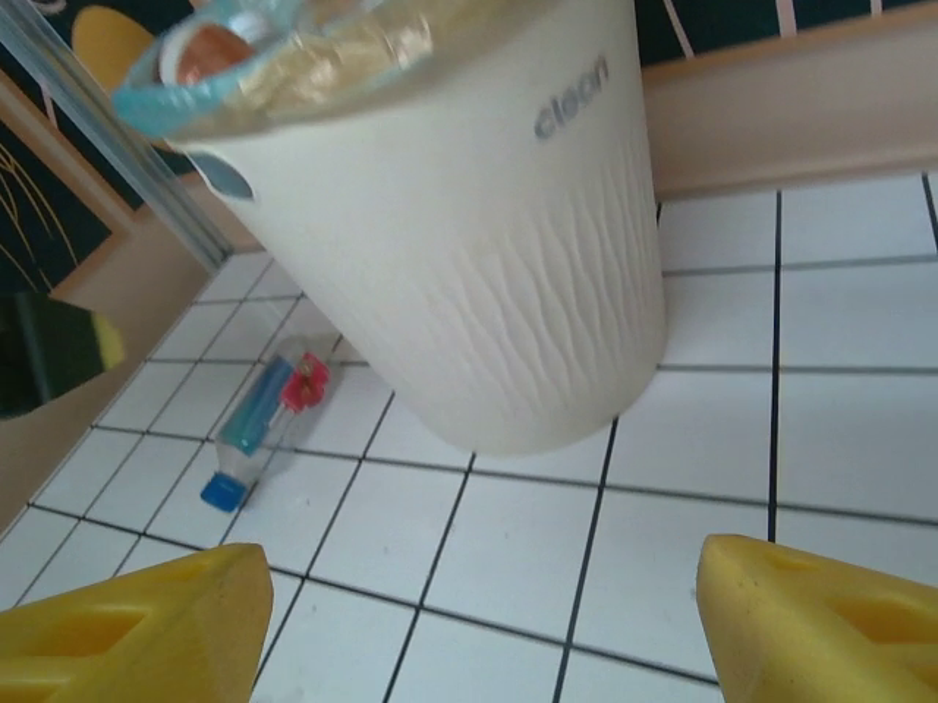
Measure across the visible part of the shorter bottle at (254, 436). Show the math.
Real size ~ 14.6 cm
Opposite edges: (207, 503), (312, 355)
Size in the image = sqrt((312 - 207)**2 + (503 - 355)**2) = 181 px
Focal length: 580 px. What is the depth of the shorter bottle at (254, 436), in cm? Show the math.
Depth = focal length * real size / size in the image = 580 * 14.6 / 181 = 46.8 cm
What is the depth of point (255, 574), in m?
0.09
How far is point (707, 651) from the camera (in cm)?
29.4
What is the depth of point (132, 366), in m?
0.73
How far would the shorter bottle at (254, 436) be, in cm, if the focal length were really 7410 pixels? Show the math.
Depth = focal length * real size / size in the image = 7410 * 14.6 / 181 = 597.7 cm
